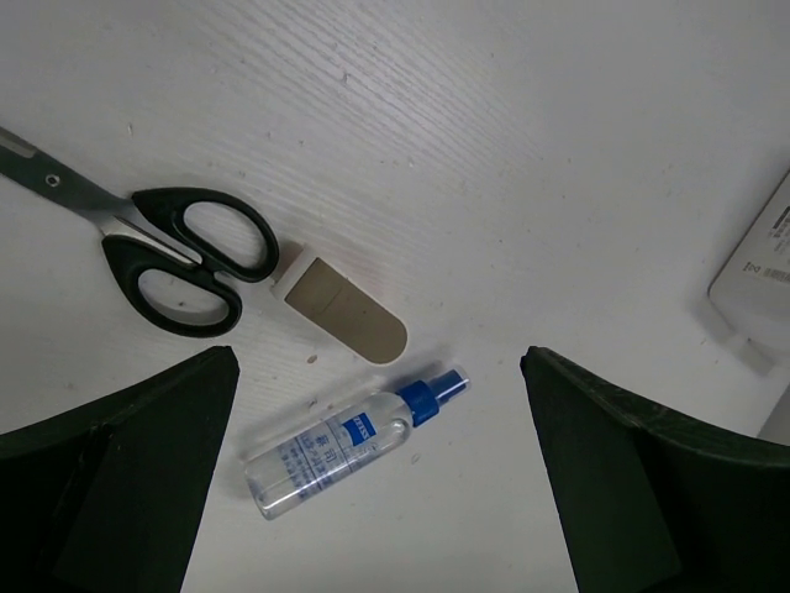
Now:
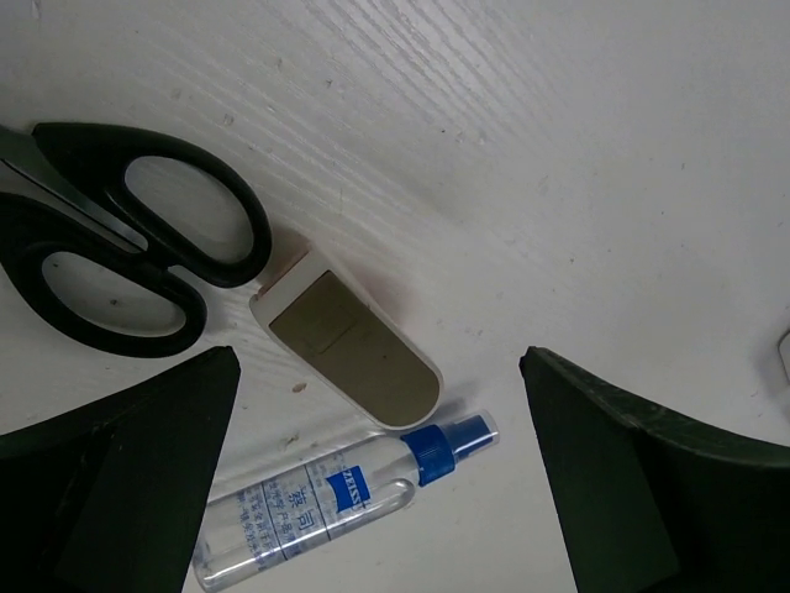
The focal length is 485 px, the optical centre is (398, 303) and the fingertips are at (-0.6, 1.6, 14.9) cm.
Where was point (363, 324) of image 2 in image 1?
[345, 290]
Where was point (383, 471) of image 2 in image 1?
[384, 416]
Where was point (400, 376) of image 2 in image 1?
[377, 326]
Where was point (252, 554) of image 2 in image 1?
[295, 484]
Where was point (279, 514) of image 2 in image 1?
[311, 452]
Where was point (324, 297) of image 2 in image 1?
[317, 275]
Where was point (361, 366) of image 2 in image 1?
[349, 321]
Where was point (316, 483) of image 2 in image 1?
[334, 428]
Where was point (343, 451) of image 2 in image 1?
[352, 407]
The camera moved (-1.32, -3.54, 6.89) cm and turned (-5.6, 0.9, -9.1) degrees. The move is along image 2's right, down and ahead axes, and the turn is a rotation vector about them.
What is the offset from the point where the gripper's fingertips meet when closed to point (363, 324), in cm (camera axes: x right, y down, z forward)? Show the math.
Same point in image 1: (345, 290)
Lens distortion: small
Without the rotation = (345, 290) rotated by (5.6, -0.9, 9.1) degrees = (343, 233)
Disparity in y = 233 − 324 = -91 px
Pixels from centre = 233 − 303 = -70 px
Depth = (focal length × move down − pixels from centre × move ahead) ÷ disparity = (485 × (-3.54) − (-70) × 6.89) ÷ (-91) = (-1716.9 − (-482.3)) ÷ (-91) = -1234.6 ÷ (-91) = 13.6 cm
Right of the camera = (x − centre x) × depth ÷ focal length = (363 − 398) × 13.6 ÷ 485 = -1.0 cm
Down from the camera = (y − centre y) × depth ÷ focal length = (324 − 303) × 13.6 ÷ 485 = 0.6 cm
From the fingertips = (right, down, depth) − fingertips = (-1.0, 0.6, 13.6) − (-0.6, 1.6, 14.9) = (-0.4, -1.0, -1.3) cm
Would the fingertips close on that exact spot? maybe
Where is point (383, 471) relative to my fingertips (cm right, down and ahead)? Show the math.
Same point in image 1: (384, 416)
Lens distortion: small
Without the rotation = (384, 416) rotated by (5.6, -0.9, 9.1) degrees = (363, 363)
Disparity in y = 363 − 471 = -108 px
Pixels from centre = 363 − 303 = 60 px
Depth = (focal length × move down − pixels from centre × move ahead) ÷ disparity = (485 × (-3.54) − 60 × 6.89) ÷ (-108) = (-1716.9 − 413.4) ÷ (-108) = -2130.3 ÷ (-108) = 19.7 cm
Right of the camera = (x − centre x) × depth ÷ focal length = (383 − 398) × 19.7 ÷ 485 = -0.6 cm
Down from the camera = (y − centre y) × depth ÷ focal length = (471 − 303) × 19.7 ÷ 485 = 6.8 cm
From the fingertips = (right, down, depth) − fingertips = (-0.6, 6.8, 19.7) − (-0.6, 1.6, 14.9) = (0.0, 5.2, 4.8) cm
Would the fingertips close on that exact spot? no
